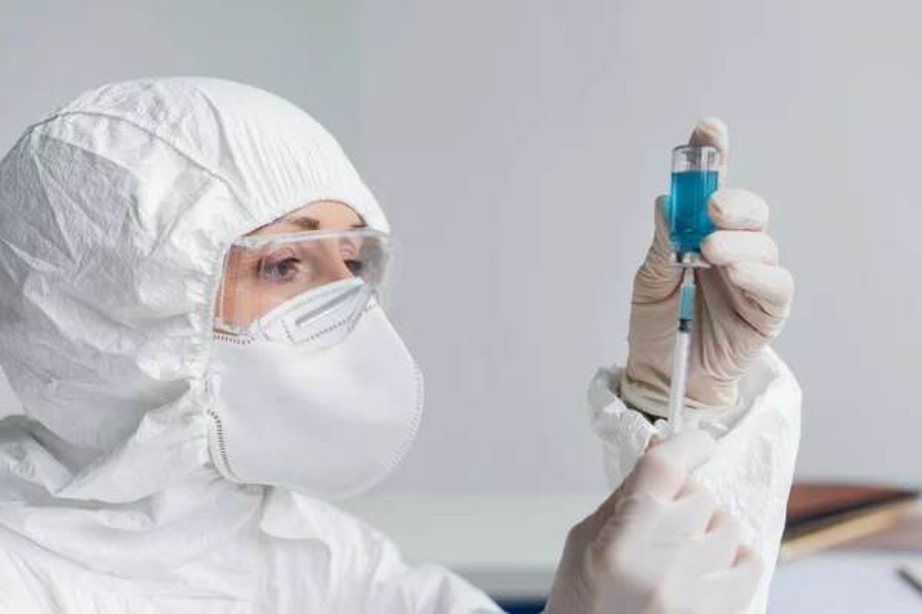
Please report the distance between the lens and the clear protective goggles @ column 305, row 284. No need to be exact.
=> 85 centimeters
